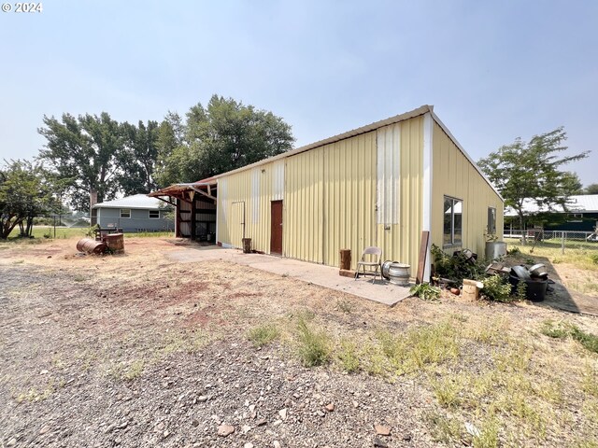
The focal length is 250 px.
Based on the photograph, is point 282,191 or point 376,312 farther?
point 282,191

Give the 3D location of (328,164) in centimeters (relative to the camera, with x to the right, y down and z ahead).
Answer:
(94, -189, 780)

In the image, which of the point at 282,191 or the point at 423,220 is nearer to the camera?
the point at 423,220

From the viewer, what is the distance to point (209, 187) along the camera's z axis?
14.6 meters

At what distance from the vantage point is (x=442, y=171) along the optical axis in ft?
21.0

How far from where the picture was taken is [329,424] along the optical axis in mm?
1800

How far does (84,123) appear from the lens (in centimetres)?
3741

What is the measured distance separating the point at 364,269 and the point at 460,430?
466 centimetres

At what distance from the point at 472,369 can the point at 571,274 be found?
327 inches

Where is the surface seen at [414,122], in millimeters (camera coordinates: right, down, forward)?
(2762, -2427, 5875)

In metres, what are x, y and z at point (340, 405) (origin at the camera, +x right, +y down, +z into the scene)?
(0.34, 1.48, 2.00)

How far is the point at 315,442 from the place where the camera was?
164 cm

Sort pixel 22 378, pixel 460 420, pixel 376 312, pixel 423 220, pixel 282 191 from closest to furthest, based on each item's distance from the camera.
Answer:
pixel 460 420 < pixel 22 378 < pixel 376 312 < pixel 423 220 < pixel 282 191

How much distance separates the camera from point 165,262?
8344mm

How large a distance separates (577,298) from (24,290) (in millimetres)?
11438

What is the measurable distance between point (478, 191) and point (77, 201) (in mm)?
50632

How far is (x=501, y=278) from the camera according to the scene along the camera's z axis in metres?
5.02

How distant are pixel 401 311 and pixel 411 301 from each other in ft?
2.05

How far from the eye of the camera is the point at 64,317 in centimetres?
372

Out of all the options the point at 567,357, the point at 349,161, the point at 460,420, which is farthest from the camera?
the point at 349,161

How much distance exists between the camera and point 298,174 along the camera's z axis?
8.87 m

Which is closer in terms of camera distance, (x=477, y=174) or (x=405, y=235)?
(x=405, y=235)

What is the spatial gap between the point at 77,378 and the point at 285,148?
27116 millimetres
